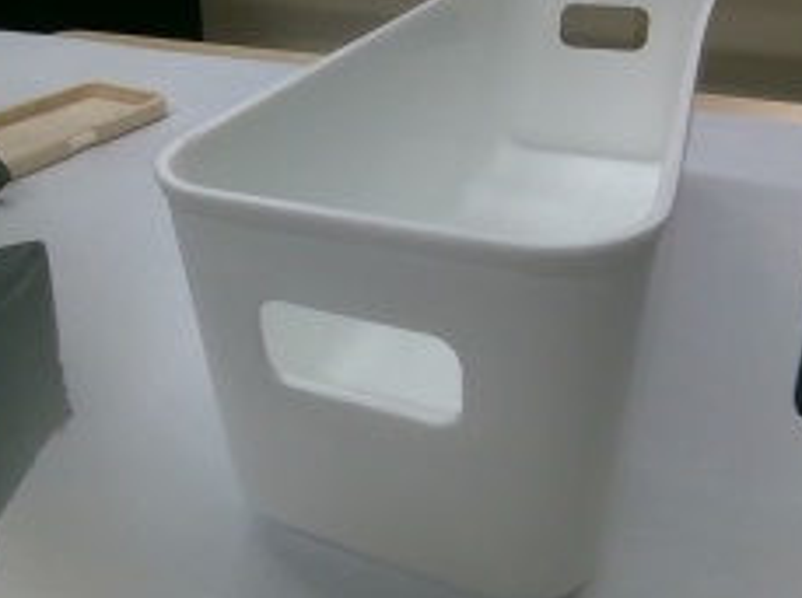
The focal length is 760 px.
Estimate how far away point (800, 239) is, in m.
0.30
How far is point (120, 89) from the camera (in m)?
0.50
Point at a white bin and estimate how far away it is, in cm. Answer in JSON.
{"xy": [439, 232], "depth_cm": 12.0}
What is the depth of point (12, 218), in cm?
35.4
